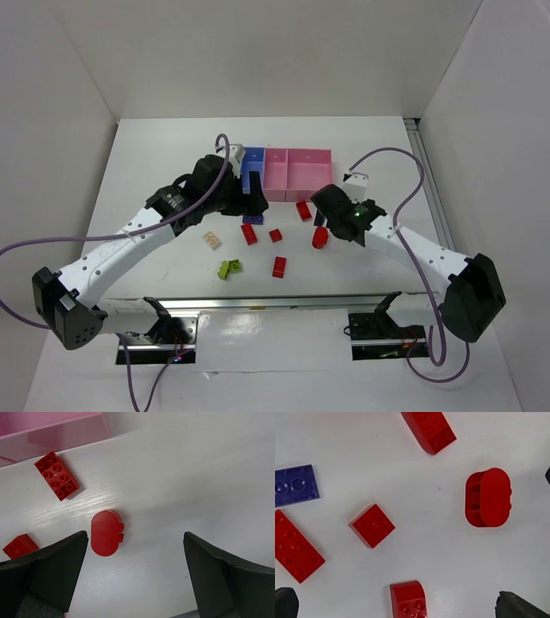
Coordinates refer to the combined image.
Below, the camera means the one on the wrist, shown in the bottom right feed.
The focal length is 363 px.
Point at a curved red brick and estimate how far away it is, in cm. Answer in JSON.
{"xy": [408, 610], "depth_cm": 37.0}
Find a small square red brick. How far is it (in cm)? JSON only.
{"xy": [373, 525], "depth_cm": 35.0}
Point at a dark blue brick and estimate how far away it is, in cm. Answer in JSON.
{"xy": [279, 487], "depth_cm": 32.6}
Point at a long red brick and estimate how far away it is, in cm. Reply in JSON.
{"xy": [288, 545], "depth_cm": 32.2}
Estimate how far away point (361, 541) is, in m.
0.365
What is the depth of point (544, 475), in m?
0.447
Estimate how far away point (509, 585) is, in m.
0.438
